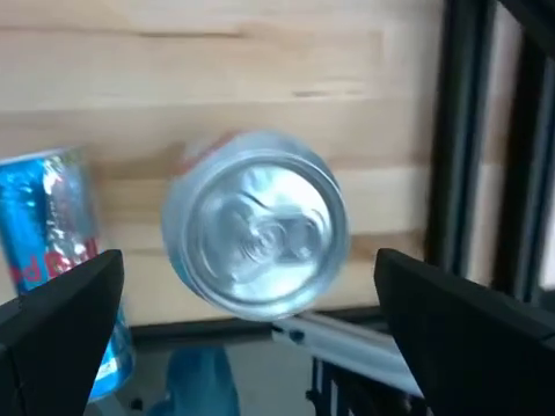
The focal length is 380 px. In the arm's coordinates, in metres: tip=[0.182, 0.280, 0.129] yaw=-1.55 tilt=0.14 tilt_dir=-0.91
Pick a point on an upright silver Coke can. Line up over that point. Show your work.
Upright silver Coke can: at (256, 235)
Where the gripper would land: (239, 230)
Gap right in the image ~ 0.007 m
Gap up in the image ~ -0.002 m
Image right, in the arm's axes = (cos(yaw), sin(yaw)) = (cos(-1.55), sin(-1.55)) = (0.021, -1.000)
Image up, in the arm's axes = (-sin(yaw), cos(yaw)) = (1.000, 0.021)
Move = gap right * image right + gap up * image up = 0.007 * (0.021, -1.000) + (-0.002) * (1.000, 0.021) = (-0.002, -0.007) m
Target = tip + move = (0.182, 0.280) + (-0.002, -0.007) = (0.180, 0.273) m
Length of the move = sqrt((-0.002)**2 + (-0.007)**2) = 0.007 m
Lined up already (within 0.02 m)? 0.007 < 0.02, so yes
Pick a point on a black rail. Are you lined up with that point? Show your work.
Black rail: at (466, 138)
Where the gripper would land: (239, 230)
Gap right in the image ~ 0.171 m
Gap up in the image ~ 0.024 m
Image right, in the arm's axes = (cos(yaw), sin(yaw)) = (cos(-1.55), sin(-1.55)) = (0.021, -1.000)
Image up, in the arm's axes = (-sin(yaw), cos(yaw)) = (1.000, 0.021)
Move = gap right * image right + gap up * image up = 0.171 * (0.021, -1.000) + 0.024 * (1.000, 0.021) = (0.028, -0.170) m
Target = tip + move = (0.182, 0.280) + (0.028, -0.170) = (0.210, 0.110) m
Length of the move = sqrt(0.028**2 + (-0.170)**2) = 0.172 m
Lined up (within 0.02 m)? 0.172 >= 0.02, so no
